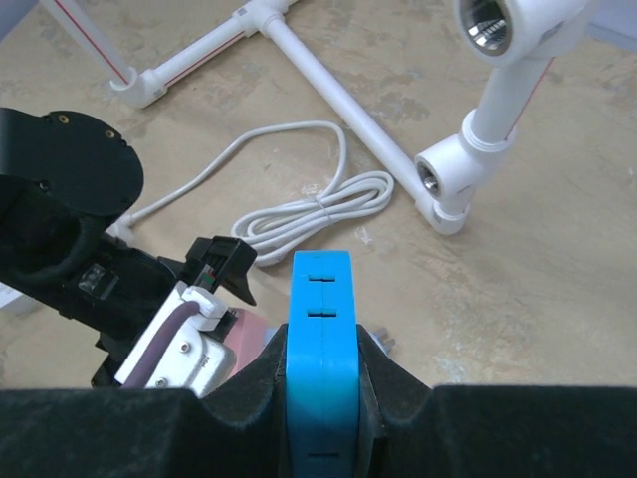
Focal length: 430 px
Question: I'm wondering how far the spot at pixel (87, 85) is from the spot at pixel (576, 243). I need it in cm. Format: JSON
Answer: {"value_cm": 63}

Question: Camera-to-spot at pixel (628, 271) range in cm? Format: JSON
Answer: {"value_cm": 41}

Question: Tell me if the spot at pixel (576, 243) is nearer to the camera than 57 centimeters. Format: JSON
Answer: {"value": true}

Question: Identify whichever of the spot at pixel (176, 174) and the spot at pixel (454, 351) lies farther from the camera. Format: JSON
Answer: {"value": "spot at pixel (176, 174)"}

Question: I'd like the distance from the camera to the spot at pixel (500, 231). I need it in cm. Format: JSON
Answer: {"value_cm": 44}

